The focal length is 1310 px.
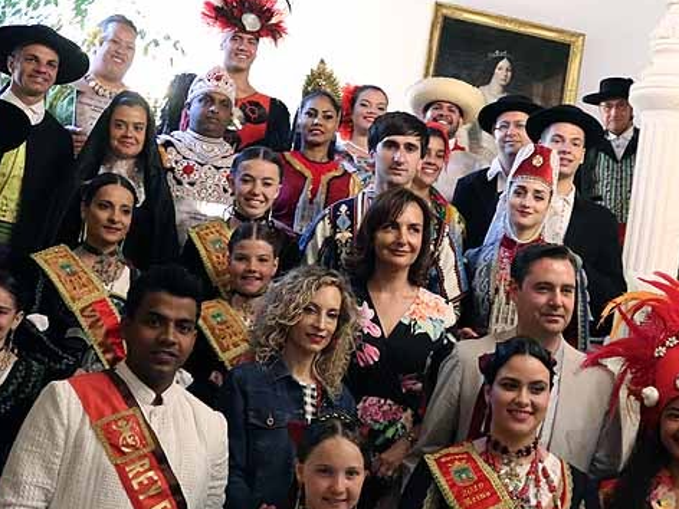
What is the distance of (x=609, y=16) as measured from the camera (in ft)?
32.6

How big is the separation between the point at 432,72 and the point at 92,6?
8.00ft

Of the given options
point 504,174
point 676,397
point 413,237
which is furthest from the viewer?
point 504,174

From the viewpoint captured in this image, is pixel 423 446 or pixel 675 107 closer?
pixel 423 446

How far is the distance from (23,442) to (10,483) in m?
0.10

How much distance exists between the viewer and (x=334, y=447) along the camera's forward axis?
2937mm

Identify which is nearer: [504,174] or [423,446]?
[423,446]

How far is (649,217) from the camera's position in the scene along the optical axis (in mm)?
4326

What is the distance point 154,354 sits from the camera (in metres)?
3.08

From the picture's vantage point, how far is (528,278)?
3.46m

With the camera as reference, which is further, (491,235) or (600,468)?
(491,235)

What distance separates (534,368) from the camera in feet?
10.1

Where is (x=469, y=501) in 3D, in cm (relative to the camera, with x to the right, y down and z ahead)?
(30, 58, 304)

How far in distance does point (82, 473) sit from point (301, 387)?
2.11ft

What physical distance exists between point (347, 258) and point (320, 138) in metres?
1.39

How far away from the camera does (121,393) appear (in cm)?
310

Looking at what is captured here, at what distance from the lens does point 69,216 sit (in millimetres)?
4406

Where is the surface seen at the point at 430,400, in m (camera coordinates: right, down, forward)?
(0.24, 0.39, 3.47)

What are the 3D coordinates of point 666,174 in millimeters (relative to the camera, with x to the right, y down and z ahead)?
(1099, -270, 4347)

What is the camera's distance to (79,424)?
303 centimetres

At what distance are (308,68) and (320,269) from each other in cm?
612

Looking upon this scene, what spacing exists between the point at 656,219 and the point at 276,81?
540cm

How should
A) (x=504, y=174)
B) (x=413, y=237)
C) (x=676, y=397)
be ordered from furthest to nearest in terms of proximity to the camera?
(x=504, y=174) → (x=413, y=237) → (x=676, y=397)
